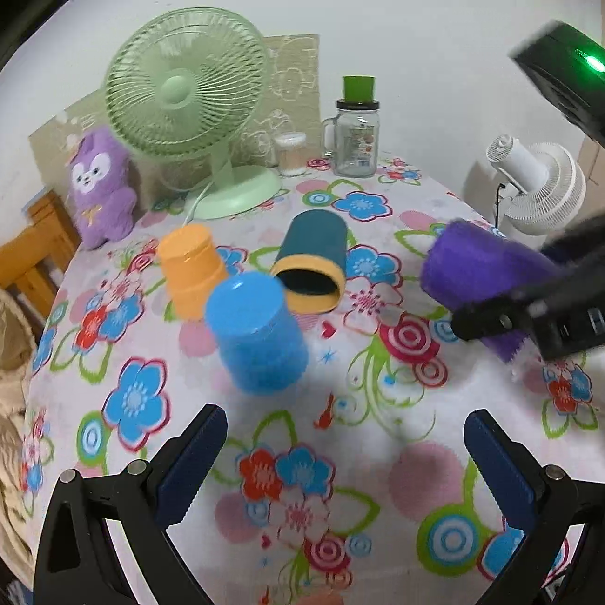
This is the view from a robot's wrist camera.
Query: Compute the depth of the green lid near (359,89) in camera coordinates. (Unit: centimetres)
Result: 34.1 centimetres, roughly.
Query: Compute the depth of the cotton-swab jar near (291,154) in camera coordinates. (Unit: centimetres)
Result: 44.0 centimetres, roughly.
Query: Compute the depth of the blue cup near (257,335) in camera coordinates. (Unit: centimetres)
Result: 16.2 centimetres, roughly.
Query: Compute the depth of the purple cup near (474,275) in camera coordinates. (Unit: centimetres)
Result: 13.4 centimetres, roughly.
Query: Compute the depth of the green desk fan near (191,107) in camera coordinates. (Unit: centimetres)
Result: 22.0 centimetres, roughly.
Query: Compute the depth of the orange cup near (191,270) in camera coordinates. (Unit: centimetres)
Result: 21.6 centimetres, roughly.
